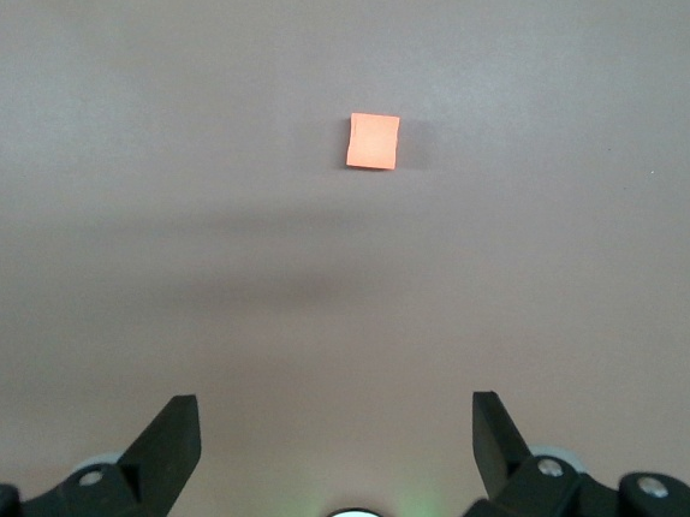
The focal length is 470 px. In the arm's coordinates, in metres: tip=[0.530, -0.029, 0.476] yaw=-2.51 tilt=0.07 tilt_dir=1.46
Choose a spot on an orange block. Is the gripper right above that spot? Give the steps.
Orange block: at (373, 141)
Spot straight below the gripper: (373, 213)
Offset right in the picture: about 0.003 m
Offset up in the picture: about 0.097 m
Picture right, in the arm's axes = (cos(yaw), sin(yaw)) = (cos(-2.51), sin(-2.51)) = (-0.807, -0.590)
Picture up, in the arm's axes = (-sin(yaw), cos(yaw)) = (0.590, -0.807)
Move = offset right * picture right + offset up * picture up = 0.003 * (-0.807, -0.590) + 0.097 * (0.590, -0.807) = (0.055, -0.080) m
Target = tip + move = (0.530, -0.029) + (0.055, -0.080) = (0.585, -0.109) m
Length of the move = sqrt(0.055^2 + (-0.080)^2) = 0.097 m
Lined up (within 0.02 m)? 0.097 >= 0.02, so no
